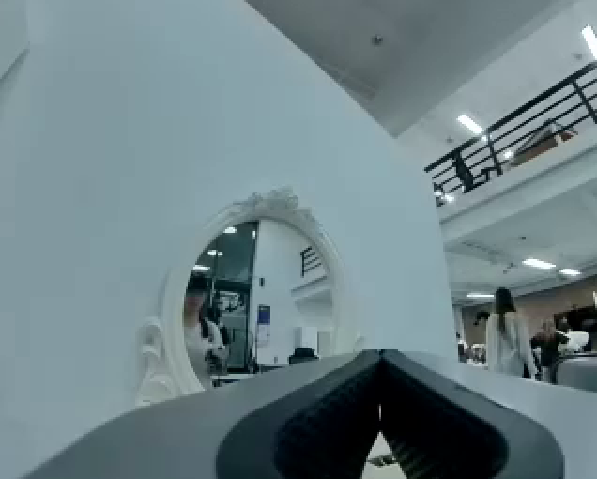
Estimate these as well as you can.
### Checking: how far is pixel column 276, row 310 from my camera right now?
Options: 873 millimetres | 616 millimetres
873 millimetres

### I need to know which of pixel column 209, row 324 and pixel column 336, row 64 is farther from the camera.
Options: pixel column 336, row 64 | pixel column 209, row 324
pixel column 336, row 64

### Which one's nearer, pixel column 427, row 17 or pixel column 276, row 68?
Options: pixel column 276, row 68 | pixel column 427, row 17
pixel column 276, row 68

### Let me know the depth of pixel column 400, row 312.
Options: 316 millimetres | 1029 millimetres | 571 millimetres | 175 millimetres
1029 millimetres

